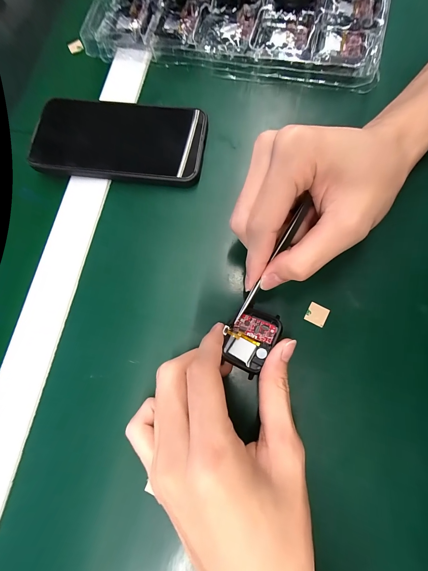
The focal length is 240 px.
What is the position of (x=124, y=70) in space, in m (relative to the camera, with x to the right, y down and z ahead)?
(-0.099, -0.240, 0.269)

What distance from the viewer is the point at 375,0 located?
0.763 feet

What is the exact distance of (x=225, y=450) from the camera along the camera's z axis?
11.0 cm

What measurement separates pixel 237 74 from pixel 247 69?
0.011 meters

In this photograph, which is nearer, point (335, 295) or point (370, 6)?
point (335, 295)

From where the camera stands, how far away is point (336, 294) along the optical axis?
0.191m

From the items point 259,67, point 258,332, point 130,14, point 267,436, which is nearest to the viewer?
point 267,436

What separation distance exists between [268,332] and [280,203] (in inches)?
3.49

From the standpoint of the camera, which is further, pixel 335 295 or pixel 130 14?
pixel 130 14

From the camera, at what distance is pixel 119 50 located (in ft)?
0.828

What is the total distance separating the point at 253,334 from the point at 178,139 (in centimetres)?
19.7

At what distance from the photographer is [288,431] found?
0.140 m

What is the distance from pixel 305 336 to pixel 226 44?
0.276 metres

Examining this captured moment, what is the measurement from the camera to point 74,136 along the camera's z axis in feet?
0.758

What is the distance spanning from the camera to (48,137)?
0.750 feet

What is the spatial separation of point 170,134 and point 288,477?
282 mm

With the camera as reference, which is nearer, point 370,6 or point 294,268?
point 294,268

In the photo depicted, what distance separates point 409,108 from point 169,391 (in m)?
0.239

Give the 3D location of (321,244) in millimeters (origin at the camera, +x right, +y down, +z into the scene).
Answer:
(64, -25, 145)

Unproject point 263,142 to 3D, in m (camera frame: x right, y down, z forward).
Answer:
(0.030, -0.087, 0.148)

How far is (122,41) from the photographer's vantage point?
0.802 ft

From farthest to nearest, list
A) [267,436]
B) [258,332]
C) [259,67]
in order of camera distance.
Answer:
1. [259,67]
2. [258,332]
3. [267,436]

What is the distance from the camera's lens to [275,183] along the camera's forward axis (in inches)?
5.38
